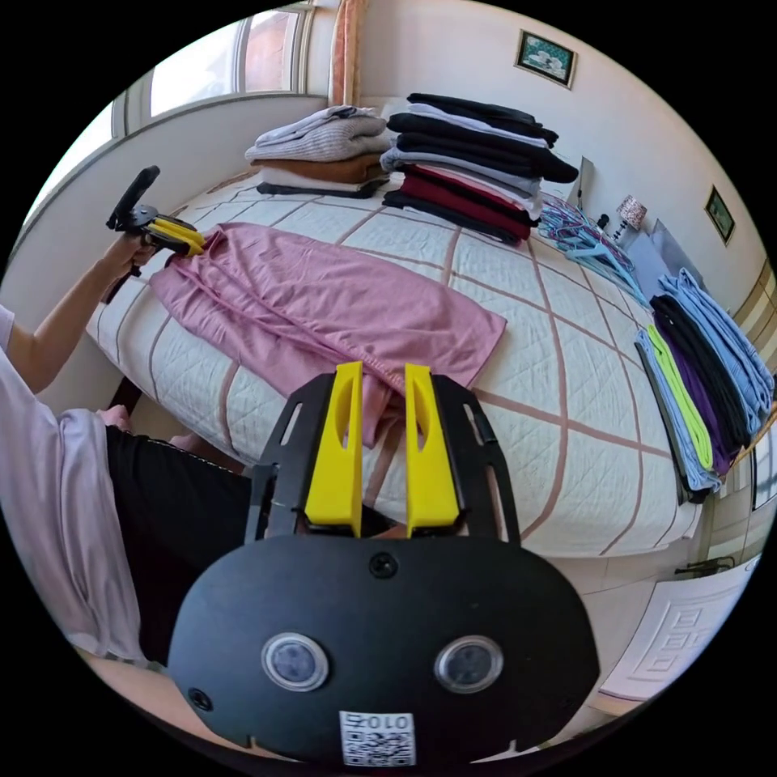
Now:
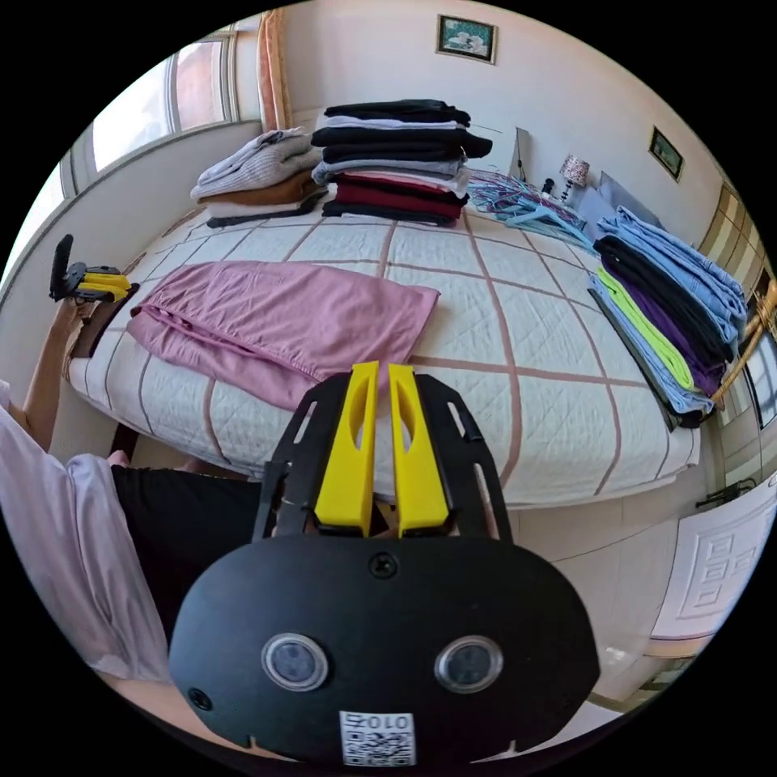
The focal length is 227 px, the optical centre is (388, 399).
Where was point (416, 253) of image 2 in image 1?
[481, 268]
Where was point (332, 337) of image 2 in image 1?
[389, 340]
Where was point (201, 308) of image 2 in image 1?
[242, 275]
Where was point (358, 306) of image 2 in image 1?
[420, 313]
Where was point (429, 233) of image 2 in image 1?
[493, 248]
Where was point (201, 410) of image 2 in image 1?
[217, 395]
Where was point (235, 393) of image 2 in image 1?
[261, 387]
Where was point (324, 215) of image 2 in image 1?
[385, 204]
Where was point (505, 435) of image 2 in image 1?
[545, 491]
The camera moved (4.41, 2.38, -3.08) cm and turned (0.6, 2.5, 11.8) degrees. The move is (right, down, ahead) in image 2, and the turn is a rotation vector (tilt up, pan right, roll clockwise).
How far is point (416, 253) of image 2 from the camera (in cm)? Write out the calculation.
Match in image 1: (481, 268)
Lens distortion: too large to triangulate
Estimated depth ≈ 37.6 cm
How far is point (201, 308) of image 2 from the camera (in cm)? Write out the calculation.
Match in image 1: (242, 275)
Lens distortion: too large to triangulate
Estimated depth ≈ 27.1 cm
